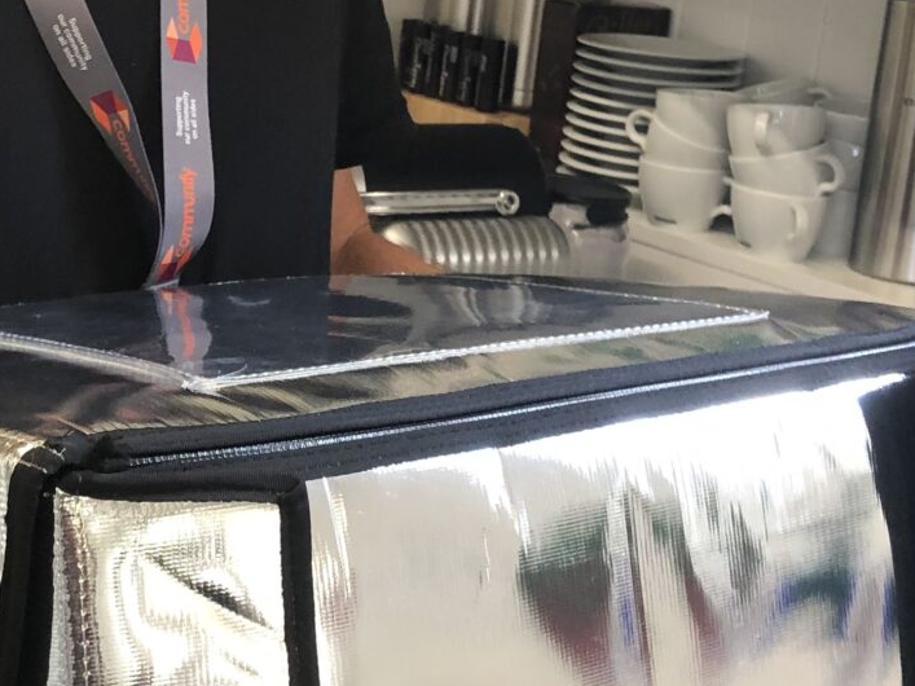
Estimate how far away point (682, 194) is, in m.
1.80
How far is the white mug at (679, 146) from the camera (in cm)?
179.5
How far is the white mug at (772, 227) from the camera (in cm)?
170.4
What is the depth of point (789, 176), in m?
1.70
